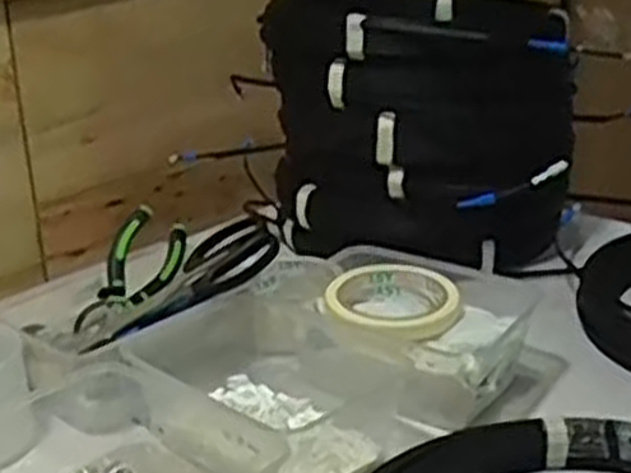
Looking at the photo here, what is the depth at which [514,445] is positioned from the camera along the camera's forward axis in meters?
0.628

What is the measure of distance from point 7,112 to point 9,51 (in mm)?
58

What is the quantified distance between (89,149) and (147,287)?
32.1 cm

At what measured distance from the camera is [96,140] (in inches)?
41.44

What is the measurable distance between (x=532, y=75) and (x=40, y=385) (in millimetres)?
518

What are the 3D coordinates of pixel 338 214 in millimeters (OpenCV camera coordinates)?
(21, -19, 902)

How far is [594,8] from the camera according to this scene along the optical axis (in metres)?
1.583

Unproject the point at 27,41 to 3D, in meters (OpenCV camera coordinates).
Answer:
(-0.274, -0.186, 0.979)

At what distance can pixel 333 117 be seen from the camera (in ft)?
2.842

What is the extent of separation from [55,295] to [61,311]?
1.4 centimetres

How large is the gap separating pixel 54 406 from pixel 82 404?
33 millimetres

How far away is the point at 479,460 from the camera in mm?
617

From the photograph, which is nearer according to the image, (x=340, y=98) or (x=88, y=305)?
(x=88, y=305)

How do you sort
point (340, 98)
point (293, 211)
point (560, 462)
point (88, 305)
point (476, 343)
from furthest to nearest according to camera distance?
point (293, 211)
point (340, 98)
point (88, 305)
point (476, 343)
point (560, 462)

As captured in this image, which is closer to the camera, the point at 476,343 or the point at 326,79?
the point at 476,343

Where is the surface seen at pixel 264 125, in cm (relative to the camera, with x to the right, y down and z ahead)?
(-5.5, -12.1, 110.6)

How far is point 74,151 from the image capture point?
1.043 m

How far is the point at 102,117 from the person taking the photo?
1043 mm

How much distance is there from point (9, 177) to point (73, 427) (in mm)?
375

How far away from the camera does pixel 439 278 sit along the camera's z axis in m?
0.751

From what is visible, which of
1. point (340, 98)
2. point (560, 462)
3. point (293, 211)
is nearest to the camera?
point (560, 462)

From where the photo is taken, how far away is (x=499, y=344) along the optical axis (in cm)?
67.9

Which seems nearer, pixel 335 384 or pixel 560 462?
pixel 560 462
